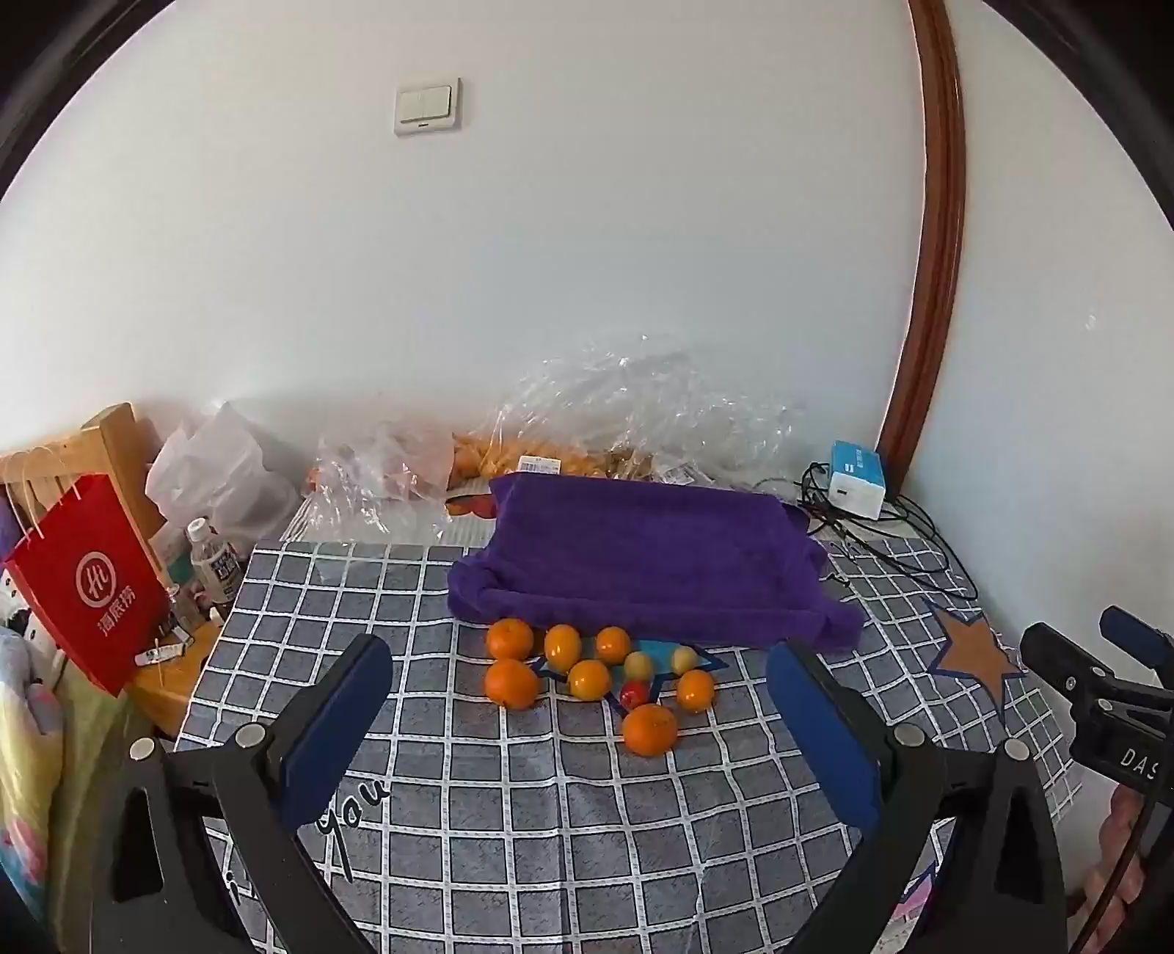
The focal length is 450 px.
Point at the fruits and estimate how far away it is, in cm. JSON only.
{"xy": [587, 679], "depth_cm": 33.3}
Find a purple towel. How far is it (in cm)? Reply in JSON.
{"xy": [646, 566], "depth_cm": 47.5}
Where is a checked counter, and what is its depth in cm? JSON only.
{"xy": [513, 845], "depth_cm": 23.4}
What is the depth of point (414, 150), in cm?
42.5
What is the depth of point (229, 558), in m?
0.460
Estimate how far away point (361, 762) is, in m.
0.269
